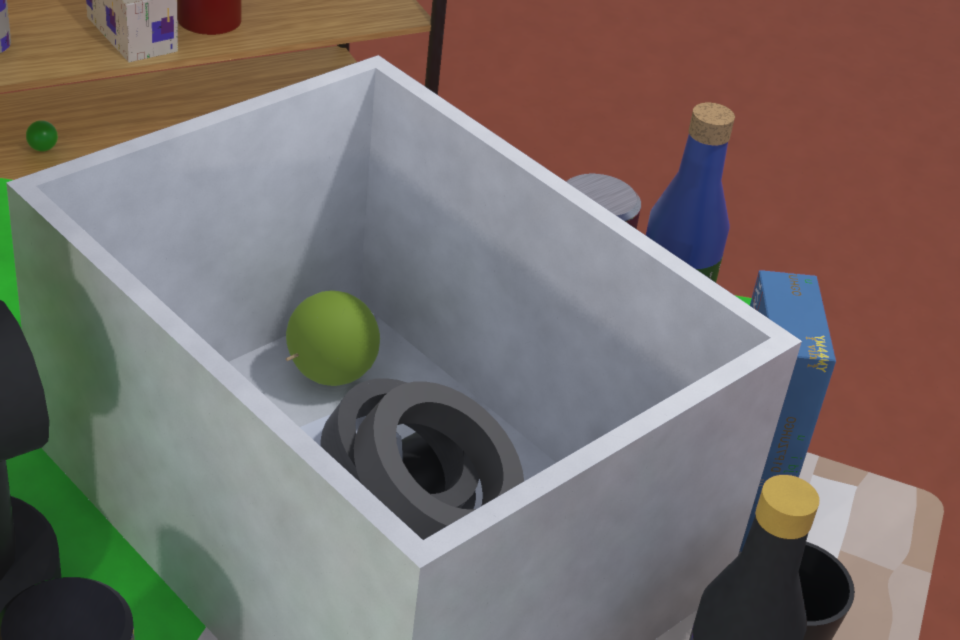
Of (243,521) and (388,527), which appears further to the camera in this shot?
(243,521)

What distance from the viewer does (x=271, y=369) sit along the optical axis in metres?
1.195

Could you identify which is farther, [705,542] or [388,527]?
[705,542]

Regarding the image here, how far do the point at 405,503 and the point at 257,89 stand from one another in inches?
54.59

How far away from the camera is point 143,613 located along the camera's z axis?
1004 millimetres

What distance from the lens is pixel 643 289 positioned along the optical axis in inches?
39.56

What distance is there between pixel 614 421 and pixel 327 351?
0.219m

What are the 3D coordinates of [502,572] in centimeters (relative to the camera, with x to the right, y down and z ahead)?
(1.2, 13.3, 82.7)

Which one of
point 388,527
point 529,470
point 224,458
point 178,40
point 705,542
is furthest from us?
point 178,40

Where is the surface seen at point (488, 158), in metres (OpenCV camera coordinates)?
(0.006, -0.111, 1.075)

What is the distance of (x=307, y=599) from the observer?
0.873 m

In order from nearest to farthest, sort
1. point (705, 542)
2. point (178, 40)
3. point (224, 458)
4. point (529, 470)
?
point (224, 458) < point (705, 542) < point (529, 470) < point (178, 40)

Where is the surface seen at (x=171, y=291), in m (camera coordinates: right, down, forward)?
(-0.219, -0.020, 1.113)

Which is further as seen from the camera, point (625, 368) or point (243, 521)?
point (625, 368)

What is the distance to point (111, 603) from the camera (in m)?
0.868

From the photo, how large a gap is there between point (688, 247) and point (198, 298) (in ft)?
1.179

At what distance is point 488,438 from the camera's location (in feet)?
3.187

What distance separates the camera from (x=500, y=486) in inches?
37.53

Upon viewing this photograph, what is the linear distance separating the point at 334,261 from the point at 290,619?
1.272ft

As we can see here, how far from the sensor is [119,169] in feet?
3.344

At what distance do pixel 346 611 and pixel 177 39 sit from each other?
3.855 feet

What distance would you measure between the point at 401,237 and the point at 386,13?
2.898 ft

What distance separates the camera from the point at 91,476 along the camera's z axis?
1.056 m
